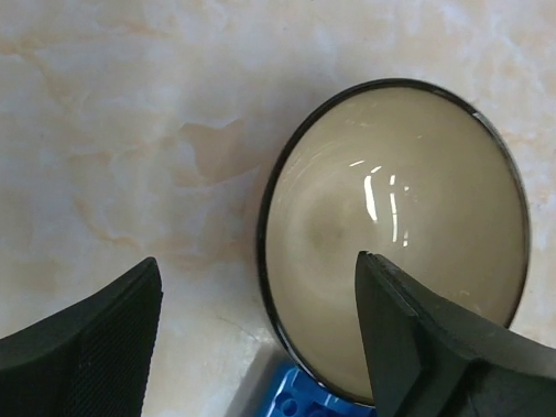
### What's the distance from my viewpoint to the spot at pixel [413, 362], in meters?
Estimated at 0.095 meters.

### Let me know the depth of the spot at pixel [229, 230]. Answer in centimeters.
It's roughly 22.8 centimeters from the lens.

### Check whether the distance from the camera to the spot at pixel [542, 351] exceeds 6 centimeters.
yep

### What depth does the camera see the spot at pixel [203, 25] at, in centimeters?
It's about 22.1 centimeters away.

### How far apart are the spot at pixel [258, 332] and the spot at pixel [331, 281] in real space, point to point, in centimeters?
Somewhere around 4.7 centimeters.

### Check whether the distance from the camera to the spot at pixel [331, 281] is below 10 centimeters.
nope

